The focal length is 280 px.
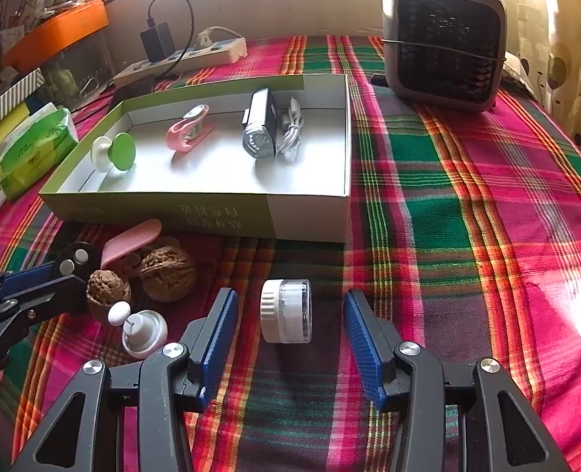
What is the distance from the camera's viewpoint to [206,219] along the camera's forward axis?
147 millimetres

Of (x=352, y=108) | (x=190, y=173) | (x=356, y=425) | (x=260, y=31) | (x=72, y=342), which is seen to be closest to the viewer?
(x=356, y=425)

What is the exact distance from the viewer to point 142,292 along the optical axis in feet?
0.468

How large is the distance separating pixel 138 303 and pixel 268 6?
553 millimetres

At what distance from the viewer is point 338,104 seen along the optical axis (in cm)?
22.6

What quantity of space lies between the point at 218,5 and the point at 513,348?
65.4 cm

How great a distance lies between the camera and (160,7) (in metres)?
0.402

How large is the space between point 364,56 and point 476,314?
14.72 inches

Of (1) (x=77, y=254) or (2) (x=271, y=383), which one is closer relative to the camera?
(2) (x=271, y=383)

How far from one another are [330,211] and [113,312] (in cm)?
10.9

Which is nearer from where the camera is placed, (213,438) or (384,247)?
(213,438)

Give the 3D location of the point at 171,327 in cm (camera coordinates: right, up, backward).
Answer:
(-6.0, -4.7, -12.9)

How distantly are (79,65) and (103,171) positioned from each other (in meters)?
0.451

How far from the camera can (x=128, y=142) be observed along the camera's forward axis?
8.20 inches

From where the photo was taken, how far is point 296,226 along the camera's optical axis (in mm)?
141

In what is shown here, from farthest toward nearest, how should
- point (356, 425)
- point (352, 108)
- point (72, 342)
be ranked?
point (352, 108)
point (72, 342)
point (356, 425)

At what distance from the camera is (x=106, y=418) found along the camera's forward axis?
1.98 inches

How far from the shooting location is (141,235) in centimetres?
13.6

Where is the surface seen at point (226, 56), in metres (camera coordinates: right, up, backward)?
(-0.097, 0.269, -0.353)

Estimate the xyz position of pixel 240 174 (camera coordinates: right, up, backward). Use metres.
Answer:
(-0.035, 0.043, -0.190)

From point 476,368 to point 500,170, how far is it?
0.578 ft

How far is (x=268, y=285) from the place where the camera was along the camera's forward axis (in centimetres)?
11.2

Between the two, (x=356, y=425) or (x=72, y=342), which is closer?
(x=356, y=425)
